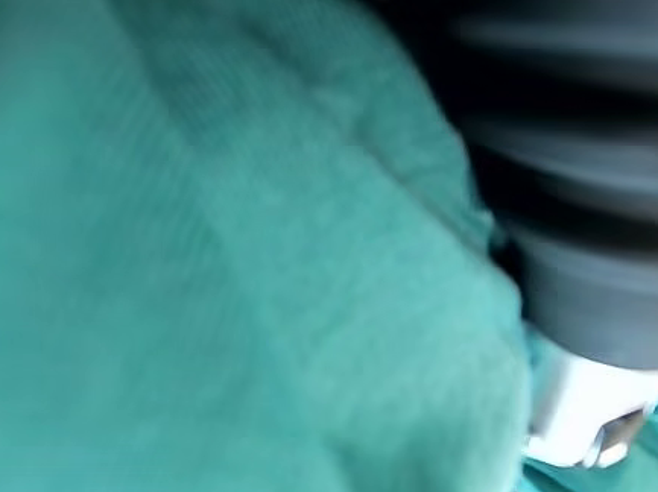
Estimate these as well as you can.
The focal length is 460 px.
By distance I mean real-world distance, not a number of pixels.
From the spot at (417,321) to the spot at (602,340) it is 0.03 m.
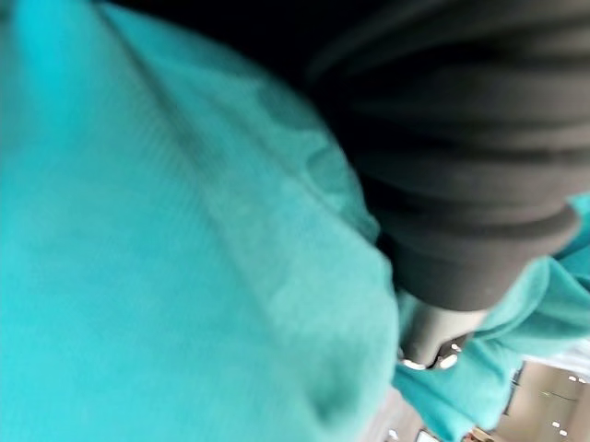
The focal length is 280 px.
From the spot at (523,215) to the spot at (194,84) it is 0.09 m.
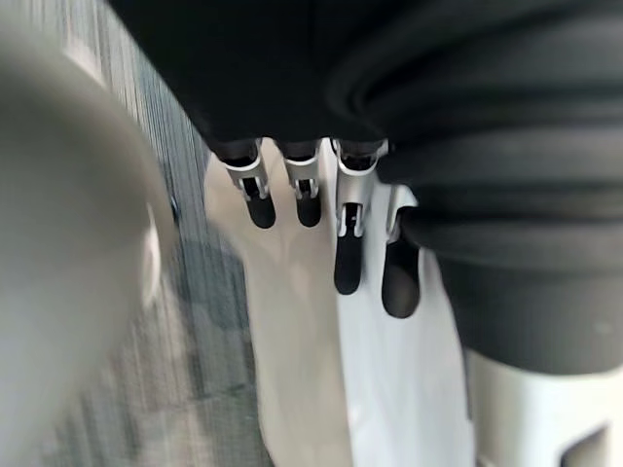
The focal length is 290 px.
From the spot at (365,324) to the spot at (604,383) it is 0.14 m.
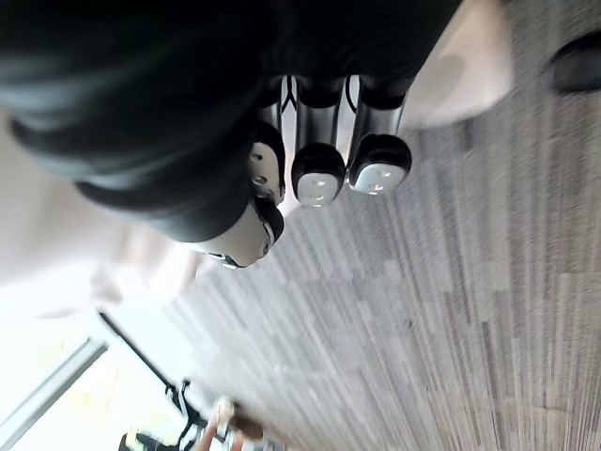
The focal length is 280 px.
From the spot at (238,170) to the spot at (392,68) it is 0.05 m.
